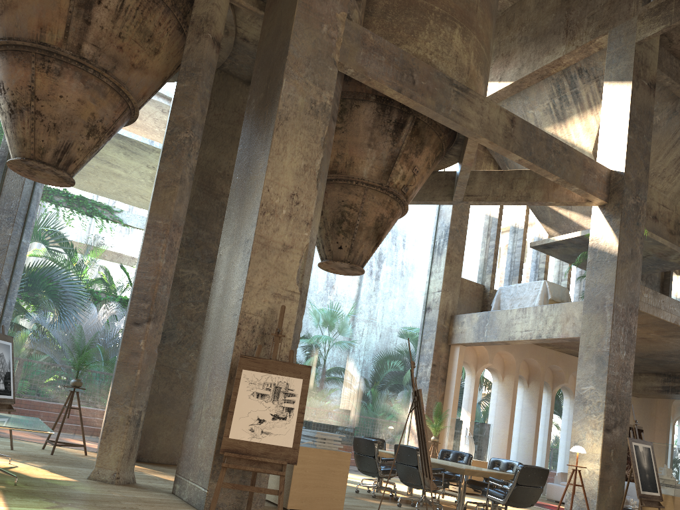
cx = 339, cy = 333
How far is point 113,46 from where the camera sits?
7288mm

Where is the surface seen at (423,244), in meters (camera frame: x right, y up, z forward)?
(8.45, 9.05, 59.19)

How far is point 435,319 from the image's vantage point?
46.1 feet

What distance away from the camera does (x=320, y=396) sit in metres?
49.2

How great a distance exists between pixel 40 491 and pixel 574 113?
501 inches

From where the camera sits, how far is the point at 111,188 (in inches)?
1873

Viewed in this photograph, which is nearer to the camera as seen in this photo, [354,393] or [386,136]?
[386,136]

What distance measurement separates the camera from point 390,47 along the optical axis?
815cm

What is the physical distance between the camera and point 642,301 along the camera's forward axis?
1095cm

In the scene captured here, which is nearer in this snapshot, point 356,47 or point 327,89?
point 327,89

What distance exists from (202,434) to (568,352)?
40.0ft

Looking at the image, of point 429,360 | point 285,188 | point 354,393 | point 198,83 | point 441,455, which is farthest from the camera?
point 354,393

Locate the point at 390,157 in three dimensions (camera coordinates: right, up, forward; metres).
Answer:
(0.81, 2.82, 9.32)

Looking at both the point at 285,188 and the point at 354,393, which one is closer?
the point at 285,188

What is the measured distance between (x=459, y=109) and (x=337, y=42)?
277cm

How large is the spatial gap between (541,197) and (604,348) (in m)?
3.06

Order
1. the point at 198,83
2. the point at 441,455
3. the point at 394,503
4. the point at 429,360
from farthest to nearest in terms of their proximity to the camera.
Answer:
the point at 429,360 → the point at 441,455 → the point at 394,503 → the point at 198,83

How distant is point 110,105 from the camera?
25.1 feet

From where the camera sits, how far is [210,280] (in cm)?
936

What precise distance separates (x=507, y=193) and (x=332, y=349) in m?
44.6

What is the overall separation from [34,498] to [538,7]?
1406 centimetres

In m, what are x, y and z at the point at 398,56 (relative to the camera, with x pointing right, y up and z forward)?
(0.83, 3.90, 8.21)

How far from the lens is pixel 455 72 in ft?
29.2
